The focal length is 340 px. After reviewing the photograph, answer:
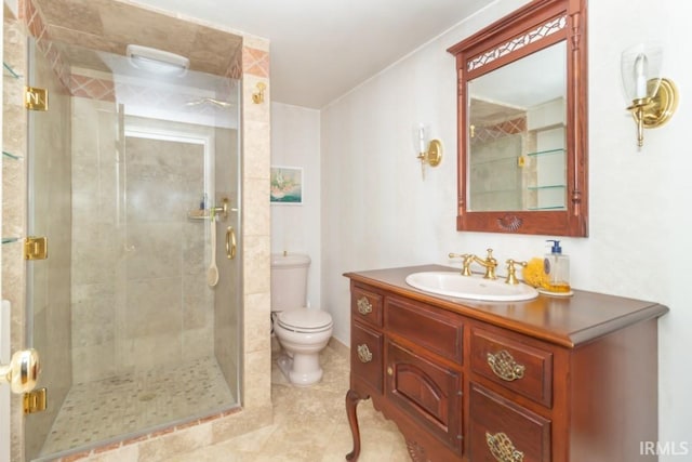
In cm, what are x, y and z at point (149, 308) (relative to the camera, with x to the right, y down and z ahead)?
(-134, 53, 232)

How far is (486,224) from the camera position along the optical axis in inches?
65.4

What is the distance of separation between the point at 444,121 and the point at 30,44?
2041 millimetres

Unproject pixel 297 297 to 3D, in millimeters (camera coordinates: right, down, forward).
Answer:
(-407, 558, 2869)

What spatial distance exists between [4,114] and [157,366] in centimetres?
165

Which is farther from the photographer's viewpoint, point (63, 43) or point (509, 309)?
point (63, 43)

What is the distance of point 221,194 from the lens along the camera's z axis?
2285 mm

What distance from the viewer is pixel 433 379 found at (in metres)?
1.19

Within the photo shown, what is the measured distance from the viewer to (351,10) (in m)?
1.71

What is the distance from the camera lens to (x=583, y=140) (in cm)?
130

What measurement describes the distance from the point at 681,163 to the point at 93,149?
2.87 meters

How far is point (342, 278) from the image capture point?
2.91 m

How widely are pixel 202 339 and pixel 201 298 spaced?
0.29 metres

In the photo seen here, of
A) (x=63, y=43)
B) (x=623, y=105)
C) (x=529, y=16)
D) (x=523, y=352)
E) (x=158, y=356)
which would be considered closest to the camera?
(x=523, y=352)

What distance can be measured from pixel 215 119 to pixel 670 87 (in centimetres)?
228

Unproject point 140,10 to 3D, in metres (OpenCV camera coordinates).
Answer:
(-1.03, -1.10, 1.69)

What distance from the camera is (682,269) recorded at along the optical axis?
3.52 ft

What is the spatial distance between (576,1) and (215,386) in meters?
2.67

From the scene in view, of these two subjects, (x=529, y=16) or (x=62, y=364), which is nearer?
(x=529, y=16)

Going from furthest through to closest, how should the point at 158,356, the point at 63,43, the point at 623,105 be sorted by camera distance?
the point at 158,356 > the point at 63,43 > the point at 623,105

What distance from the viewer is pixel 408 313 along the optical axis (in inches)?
50.8

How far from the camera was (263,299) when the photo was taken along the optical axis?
2.00m
